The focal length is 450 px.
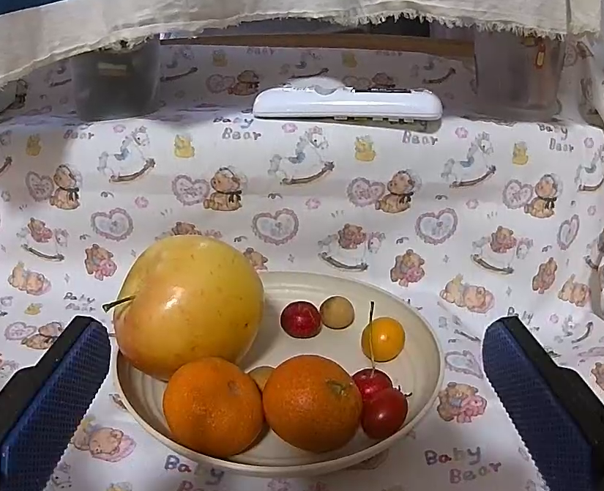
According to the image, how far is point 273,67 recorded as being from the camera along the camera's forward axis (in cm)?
42.0

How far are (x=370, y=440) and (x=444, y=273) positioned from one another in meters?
0.200

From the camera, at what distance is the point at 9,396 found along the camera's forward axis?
7.1 cm

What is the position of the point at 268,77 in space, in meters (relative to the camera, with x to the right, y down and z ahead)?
(-0.033, -0.162, 0.413)

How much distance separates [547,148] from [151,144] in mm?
316

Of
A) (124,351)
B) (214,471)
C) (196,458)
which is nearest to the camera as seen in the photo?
(196,458)

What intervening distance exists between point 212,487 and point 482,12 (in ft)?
1.006

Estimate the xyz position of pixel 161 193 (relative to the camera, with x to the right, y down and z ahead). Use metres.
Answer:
(-0.107, -0.038, 0.329)

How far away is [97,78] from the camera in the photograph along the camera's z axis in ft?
1.055

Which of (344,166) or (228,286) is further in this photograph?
(344,166)

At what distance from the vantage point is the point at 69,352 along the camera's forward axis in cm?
9.0

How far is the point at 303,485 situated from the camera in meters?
0.198

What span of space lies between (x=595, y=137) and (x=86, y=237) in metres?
0.449

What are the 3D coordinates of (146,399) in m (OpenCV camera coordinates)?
(-0.086, 0.088, 0.232)

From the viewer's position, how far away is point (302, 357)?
0.223 m

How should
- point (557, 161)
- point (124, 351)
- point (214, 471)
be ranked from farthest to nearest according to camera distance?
point (557, 161)
point (124, 351)
point (214, 471)

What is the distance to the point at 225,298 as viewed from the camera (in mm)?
234

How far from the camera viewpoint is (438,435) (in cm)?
22.6

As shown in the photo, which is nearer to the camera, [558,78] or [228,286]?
[228,286]

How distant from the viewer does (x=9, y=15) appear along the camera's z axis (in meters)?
0.217

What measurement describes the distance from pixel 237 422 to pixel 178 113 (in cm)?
25.4

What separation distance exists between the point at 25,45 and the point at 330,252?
28.1 centimetres

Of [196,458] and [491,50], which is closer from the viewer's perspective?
[196,458]
